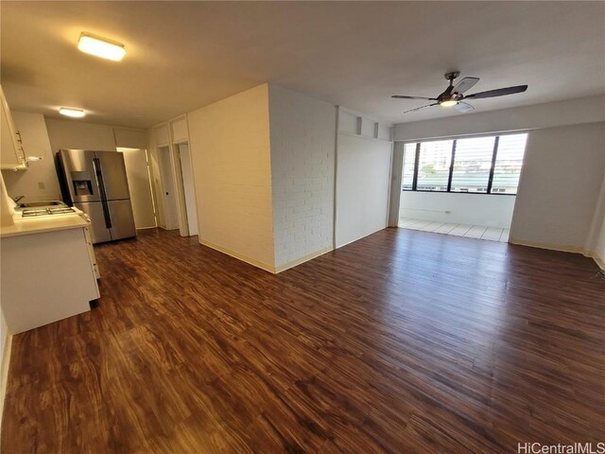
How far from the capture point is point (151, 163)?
6387mm

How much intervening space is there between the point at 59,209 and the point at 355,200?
5125 mm

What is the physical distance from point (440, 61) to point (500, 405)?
10.1 feet

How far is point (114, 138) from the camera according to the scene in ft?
18.9

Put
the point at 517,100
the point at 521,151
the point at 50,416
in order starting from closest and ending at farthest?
the point at 50,416 → the point at 517,100 → the point at 521,151

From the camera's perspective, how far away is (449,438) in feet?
4.48

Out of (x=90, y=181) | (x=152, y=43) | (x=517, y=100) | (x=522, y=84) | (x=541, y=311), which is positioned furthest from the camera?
(x=90, y=181)

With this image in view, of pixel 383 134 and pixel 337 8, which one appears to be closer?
pixel 337 8

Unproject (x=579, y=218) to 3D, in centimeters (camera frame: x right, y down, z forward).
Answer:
(506, -16, 433)

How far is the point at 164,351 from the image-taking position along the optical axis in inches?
80.8

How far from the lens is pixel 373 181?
5676 millimetres

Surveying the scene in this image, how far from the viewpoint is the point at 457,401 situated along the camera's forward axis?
1586 millimetres

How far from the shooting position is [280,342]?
2.15 metres

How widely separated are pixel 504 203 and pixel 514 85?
403 centimetres

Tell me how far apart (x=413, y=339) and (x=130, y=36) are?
143 inches

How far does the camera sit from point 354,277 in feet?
11.3

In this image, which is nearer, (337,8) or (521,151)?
(337,8)

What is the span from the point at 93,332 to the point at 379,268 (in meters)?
3.61

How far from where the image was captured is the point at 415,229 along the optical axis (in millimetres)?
6340

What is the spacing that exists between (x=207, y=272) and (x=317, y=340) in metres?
2.21

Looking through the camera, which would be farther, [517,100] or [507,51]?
[517,100]

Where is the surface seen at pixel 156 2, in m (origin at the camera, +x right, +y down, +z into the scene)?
(-0.99, -1.53, 1.61)

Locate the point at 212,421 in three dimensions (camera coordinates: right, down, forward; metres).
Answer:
(-0.56, 1.20, 1.47)
